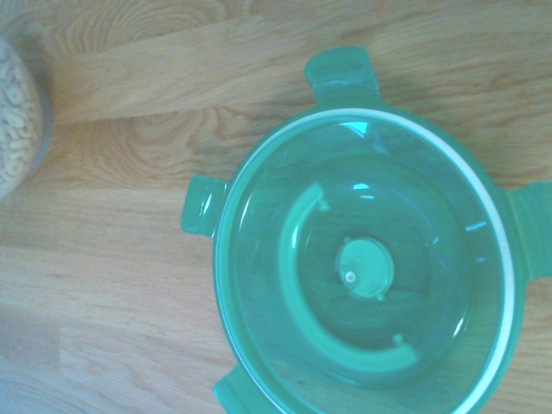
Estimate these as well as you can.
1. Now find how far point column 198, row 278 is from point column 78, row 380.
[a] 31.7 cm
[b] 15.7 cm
b
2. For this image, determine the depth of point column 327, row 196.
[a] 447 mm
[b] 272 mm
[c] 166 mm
b
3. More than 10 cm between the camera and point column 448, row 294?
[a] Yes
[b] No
a
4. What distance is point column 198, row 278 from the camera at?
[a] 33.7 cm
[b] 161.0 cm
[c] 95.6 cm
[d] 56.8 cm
a
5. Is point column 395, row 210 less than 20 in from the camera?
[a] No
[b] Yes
b
